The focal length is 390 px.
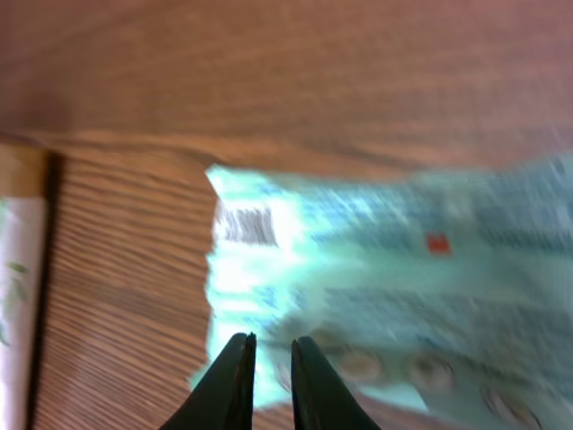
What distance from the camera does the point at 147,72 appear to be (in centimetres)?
17.9

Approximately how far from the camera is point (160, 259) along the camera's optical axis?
0.168m

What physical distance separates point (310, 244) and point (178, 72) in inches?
3.90

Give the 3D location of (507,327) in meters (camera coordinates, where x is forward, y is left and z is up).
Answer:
(0.110, -0.062, -0.032)

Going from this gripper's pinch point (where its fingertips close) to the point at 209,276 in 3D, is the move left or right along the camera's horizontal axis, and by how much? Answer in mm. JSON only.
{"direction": "left", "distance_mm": 28}

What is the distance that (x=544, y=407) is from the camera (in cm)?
10.5

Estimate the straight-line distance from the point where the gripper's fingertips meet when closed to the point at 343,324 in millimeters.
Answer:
42

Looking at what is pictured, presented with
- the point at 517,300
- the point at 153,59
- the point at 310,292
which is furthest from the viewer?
the point at 153,59

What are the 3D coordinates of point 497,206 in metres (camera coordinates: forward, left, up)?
(0.113, -0.061, 0.003)

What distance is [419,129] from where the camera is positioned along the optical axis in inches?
4.87

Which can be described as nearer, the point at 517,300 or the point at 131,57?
the point at 517,300

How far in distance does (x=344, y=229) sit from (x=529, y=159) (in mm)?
57

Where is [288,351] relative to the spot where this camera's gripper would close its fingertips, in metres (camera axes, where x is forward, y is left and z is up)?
(0.043, -0.004, -0.014)

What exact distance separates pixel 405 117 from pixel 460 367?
7.8 cm

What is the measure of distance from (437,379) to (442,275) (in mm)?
31

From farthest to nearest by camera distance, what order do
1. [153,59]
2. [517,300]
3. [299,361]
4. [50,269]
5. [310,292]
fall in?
[50,269] → [153,59] → [310,292] → [517,300] → [299,361]

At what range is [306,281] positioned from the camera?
0.137 metres

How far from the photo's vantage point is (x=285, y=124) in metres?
0.145

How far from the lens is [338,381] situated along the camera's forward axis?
0.068m

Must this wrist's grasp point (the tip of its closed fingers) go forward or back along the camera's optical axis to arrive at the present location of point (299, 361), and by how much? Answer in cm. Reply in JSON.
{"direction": "back", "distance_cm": 1.8}

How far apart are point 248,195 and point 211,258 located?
0.030 meters

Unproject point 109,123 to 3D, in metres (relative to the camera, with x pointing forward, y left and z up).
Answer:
(0.189, 0.088, 0.046)

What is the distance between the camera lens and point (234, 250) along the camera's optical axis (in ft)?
0.496

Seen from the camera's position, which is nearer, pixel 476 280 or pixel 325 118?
pixel 476 280

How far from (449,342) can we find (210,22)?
0.153m

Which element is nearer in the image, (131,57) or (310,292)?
(310,292)

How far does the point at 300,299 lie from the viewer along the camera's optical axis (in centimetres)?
13.8
